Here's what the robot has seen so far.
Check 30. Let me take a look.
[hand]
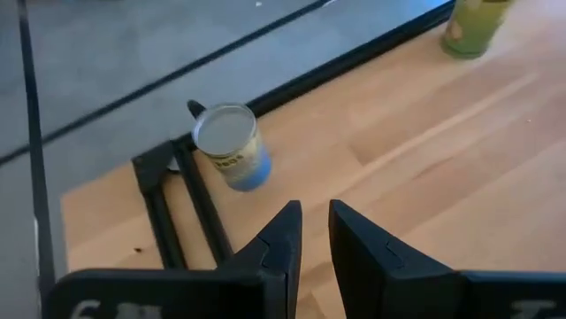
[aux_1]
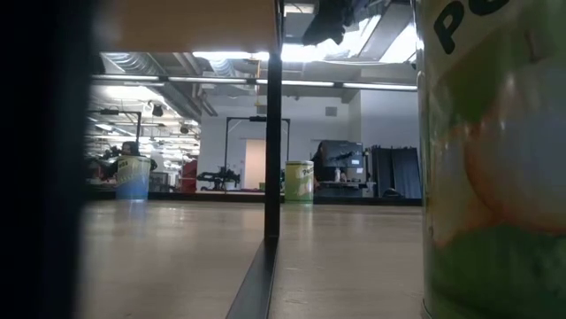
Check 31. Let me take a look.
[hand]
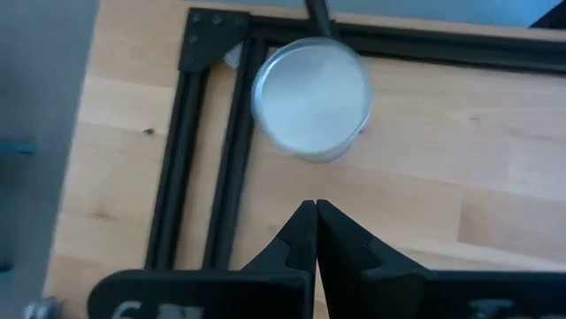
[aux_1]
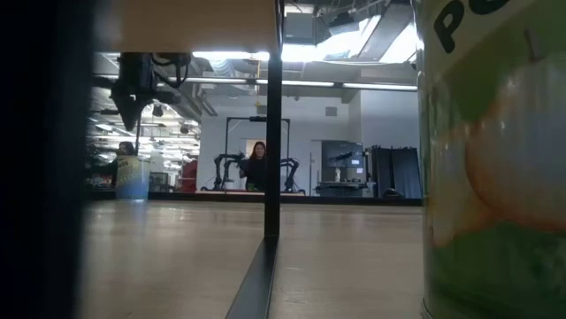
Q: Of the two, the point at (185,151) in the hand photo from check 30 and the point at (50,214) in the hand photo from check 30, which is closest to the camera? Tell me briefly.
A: The point at (185,151) in the hand photo from check 30 sits closer.
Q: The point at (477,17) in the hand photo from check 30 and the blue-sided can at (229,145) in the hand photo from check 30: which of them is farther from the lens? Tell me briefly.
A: The point at (477,17) in the hand photo from check 30, by depth.
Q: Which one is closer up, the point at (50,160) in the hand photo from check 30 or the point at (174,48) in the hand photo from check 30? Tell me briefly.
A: Looks like the point at (50,160) in the hand photo from check 30.
